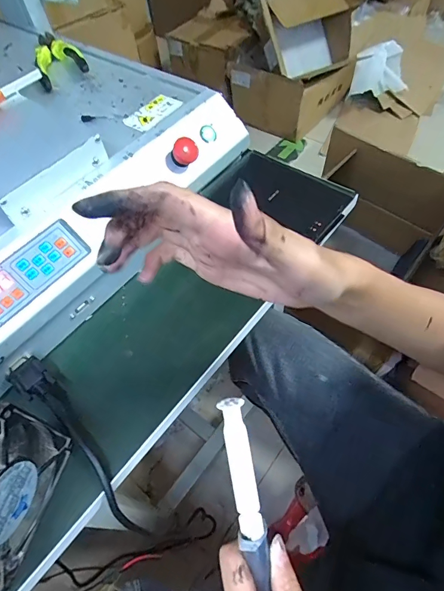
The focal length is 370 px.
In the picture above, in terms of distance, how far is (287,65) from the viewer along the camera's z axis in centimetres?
170.0

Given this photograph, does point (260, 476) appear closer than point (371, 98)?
Yes

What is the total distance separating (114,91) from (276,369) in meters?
0.440

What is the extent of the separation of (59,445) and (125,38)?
1.584m

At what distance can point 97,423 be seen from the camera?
362 mm

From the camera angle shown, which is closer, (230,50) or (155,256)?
(155,256)

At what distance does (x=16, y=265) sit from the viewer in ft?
1.108

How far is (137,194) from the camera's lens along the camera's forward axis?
0.177 meters

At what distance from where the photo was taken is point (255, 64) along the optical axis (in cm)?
189.2

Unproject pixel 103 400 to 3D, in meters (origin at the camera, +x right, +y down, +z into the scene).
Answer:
(-0.121, 0.107, 0.377)

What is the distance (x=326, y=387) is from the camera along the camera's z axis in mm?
506

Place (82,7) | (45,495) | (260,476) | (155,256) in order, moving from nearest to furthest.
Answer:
(155,256) < (45,495) < (260,476) < (82,7)

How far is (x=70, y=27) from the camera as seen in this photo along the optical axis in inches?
55.63

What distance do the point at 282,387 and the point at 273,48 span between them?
1627 mm

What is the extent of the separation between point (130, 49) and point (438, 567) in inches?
68.89

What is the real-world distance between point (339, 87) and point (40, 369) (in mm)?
1814

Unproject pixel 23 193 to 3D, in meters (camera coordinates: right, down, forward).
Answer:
(-0.186, -0.096, 0.347)

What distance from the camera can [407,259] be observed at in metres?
0.865

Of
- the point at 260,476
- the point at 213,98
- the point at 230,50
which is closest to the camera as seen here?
the point at 213,98

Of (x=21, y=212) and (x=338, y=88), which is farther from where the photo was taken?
(x=338, y=88)

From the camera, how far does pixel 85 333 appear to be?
41.8 cm

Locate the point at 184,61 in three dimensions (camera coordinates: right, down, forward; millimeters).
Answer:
(-197, -1224, 1936)

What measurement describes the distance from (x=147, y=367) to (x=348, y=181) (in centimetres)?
75.1
